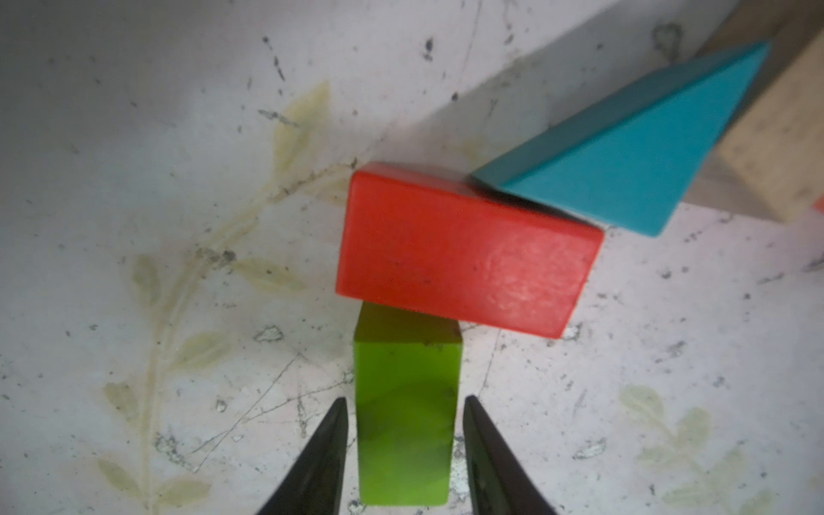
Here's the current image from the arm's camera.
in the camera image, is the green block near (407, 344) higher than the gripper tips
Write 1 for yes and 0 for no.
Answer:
1
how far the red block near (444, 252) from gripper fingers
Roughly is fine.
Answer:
6 cm
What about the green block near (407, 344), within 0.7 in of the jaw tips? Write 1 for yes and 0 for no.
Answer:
0
